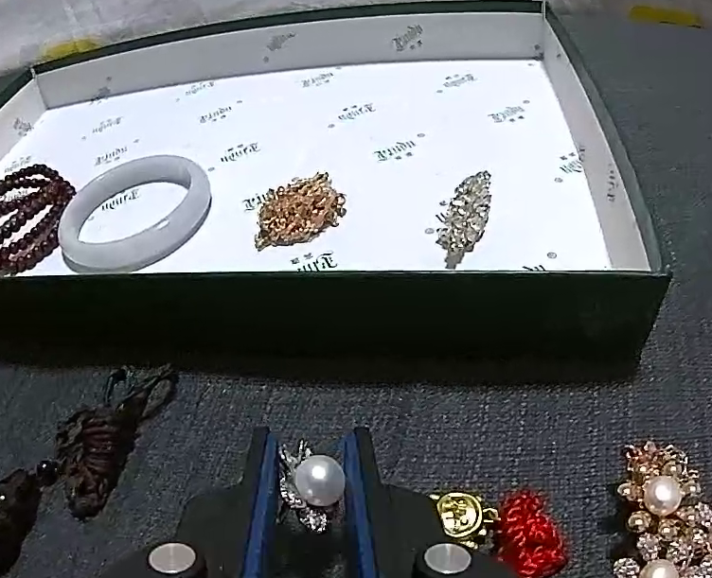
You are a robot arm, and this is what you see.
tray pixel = (257, 308)
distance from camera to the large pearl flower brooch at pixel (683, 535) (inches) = 4.2
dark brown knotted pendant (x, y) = (86, 460)
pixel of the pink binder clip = pink binder clip not found
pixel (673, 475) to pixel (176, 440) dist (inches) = 5.3
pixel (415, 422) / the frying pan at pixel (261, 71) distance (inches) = not visible
